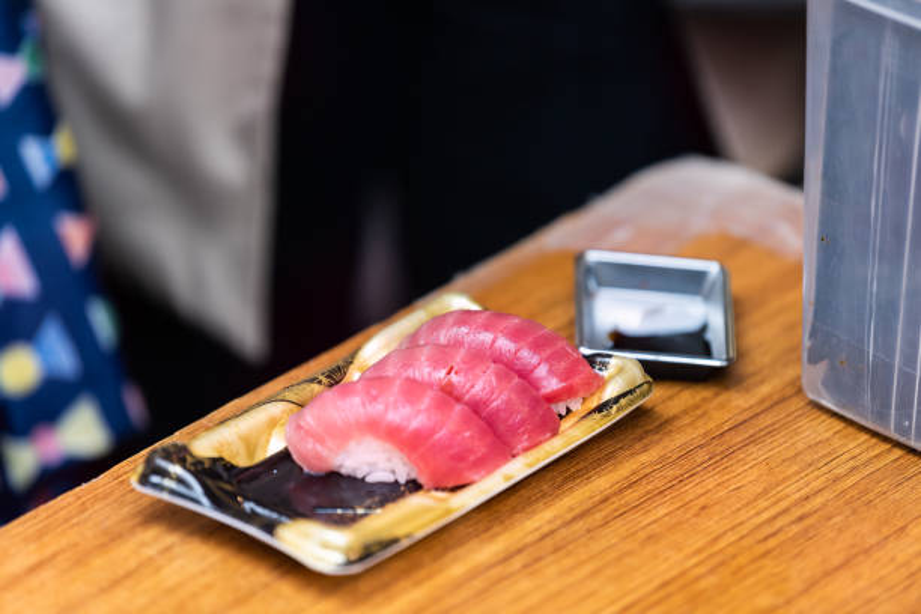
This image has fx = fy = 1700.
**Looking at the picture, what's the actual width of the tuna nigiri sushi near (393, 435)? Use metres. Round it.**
0.03 metres

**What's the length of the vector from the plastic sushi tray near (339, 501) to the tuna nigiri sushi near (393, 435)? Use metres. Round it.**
0.03 metres

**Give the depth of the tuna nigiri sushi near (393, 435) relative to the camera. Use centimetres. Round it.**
55 centimetres

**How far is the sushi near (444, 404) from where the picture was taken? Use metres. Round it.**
0.55 metres

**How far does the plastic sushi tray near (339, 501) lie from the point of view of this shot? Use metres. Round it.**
0.55 metres

